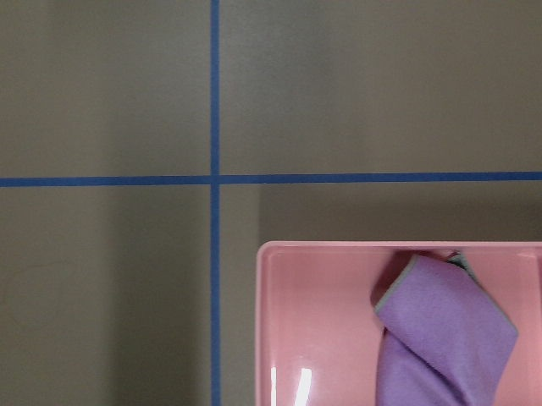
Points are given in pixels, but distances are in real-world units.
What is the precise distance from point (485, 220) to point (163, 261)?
0.364m

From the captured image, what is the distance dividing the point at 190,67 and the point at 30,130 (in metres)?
0.196

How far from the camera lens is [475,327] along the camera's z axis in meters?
0.394

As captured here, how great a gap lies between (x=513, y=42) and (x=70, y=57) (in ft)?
1.717

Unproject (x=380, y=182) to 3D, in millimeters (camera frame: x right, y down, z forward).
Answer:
(123, -22, 445)

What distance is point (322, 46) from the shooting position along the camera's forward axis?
461 mm

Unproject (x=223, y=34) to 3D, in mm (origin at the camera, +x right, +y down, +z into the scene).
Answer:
(-57, -198, 461)

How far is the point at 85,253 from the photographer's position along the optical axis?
1.416 ft

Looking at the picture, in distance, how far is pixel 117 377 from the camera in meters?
0.418

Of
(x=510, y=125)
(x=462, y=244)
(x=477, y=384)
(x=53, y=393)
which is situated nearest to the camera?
(x=462, y=244)

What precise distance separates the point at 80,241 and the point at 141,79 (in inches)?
7.76

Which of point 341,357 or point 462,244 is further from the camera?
point 341,357

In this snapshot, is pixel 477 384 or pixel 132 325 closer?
pixel 477 384

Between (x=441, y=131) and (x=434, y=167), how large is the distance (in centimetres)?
4.3

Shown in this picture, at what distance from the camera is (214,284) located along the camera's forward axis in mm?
430

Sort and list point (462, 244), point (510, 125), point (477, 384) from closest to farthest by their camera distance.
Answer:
1. point (462, 244)
2. point (477, 384)
3. point (510, 125)

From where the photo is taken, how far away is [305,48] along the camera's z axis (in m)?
0.460

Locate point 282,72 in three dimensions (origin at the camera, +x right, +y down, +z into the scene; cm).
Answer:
(1.2, -15.1, 45.7)

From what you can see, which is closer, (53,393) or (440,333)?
(440,333)

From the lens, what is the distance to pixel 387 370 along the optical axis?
0.400 meters

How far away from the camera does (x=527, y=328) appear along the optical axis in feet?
1.401

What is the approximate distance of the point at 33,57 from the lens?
455 mm

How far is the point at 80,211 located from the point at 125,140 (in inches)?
3.66
